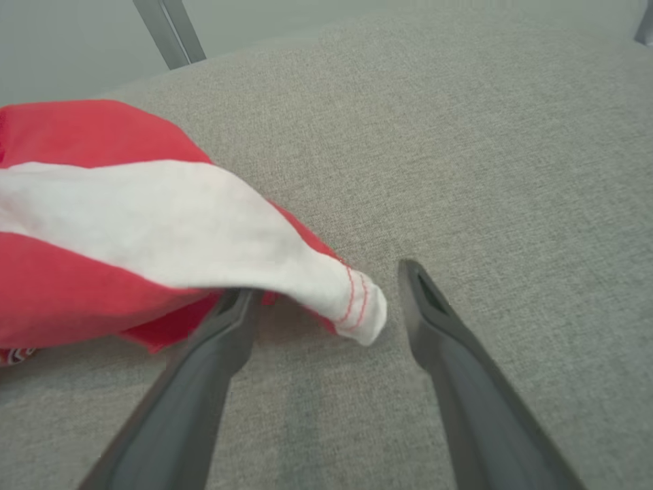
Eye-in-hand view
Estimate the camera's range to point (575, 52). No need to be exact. Point (575, 52) lies at roughly 23cm from the camera.
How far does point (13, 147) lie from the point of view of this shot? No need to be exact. The estimated depth of point (13, 147) from the camera is 15cm.
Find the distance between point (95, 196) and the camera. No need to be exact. The camera sees point (95, 196) at a depth of 10cm.
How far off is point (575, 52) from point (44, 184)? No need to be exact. The direct distance between point (44, 184) and point (575, 52) works out to 32cm.
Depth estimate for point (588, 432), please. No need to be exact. In camera coordinates, point (588, 432) has a depth of 10cm.
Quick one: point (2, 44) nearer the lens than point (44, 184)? no
